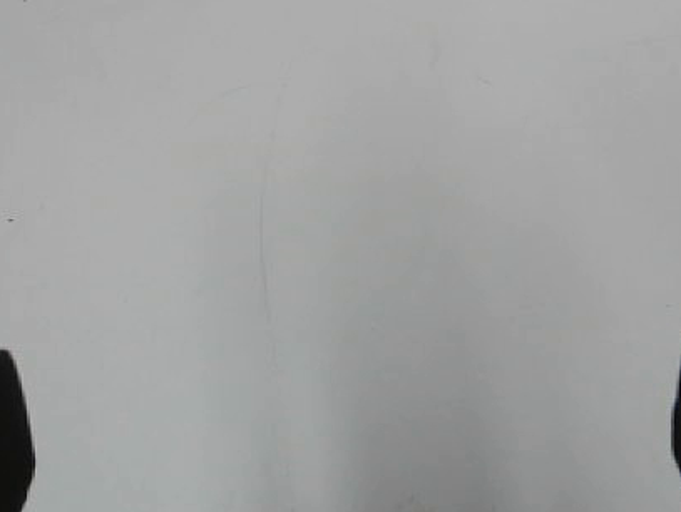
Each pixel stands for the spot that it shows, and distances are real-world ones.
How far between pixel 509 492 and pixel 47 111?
0.929 feet

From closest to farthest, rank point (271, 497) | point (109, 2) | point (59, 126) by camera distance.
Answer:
point (271, 497)
point (59, 126)
point (109, 2)

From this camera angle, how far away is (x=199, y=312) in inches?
14.45

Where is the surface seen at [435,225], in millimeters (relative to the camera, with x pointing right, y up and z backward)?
(44, 14, -382)

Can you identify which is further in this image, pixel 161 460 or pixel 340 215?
pixel 340 215

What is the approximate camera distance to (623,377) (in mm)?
349

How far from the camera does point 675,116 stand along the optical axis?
0.403 meters

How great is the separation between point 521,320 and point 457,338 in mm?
29

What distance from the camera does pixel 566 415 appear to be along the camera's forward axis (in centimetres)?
34.3

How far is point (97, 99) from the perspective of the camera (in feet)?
1.368

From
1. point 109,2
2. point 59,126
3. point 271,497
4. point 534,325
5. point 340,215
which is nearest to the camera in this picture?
point 271,497

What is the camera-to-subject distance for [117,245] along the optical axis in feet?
1.254

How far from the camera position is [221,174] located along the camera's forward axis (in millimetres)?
397

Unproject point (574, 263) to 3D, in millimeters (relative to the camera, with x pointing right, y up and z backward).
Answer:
(106, -3, -371)

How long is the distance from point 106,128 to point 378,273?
156mm

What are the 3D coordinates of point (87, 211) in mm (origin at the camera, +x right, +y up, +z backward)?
(-118, 21, -390)

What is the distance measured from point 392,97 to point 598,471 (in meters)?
0.199

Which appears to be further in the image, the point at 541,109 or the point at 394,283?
the point at 541,109

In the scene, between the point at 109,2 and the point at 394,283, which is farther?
the point at 109,2

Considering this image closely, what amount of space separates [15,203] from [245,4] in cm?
15.7

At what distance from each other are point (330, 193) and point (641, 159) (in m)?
0.150

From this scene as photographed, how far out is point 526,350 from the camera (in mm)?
355

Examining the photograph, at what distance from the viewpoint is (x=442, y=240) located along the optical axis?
37.8 centimetres
